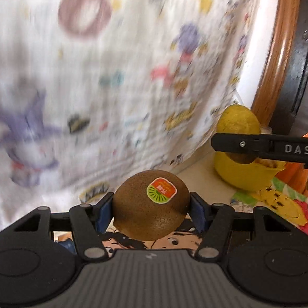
From this photo, how wide is the brown kiwi near x=151, y=204 in m?
Answer: ~0.052 m.
Can you tell me which is farther away, the white cloth near x=71, y=72 or the cartoon-printed mat near x=281, y=203?
Answer: The cartoon-printed mat.
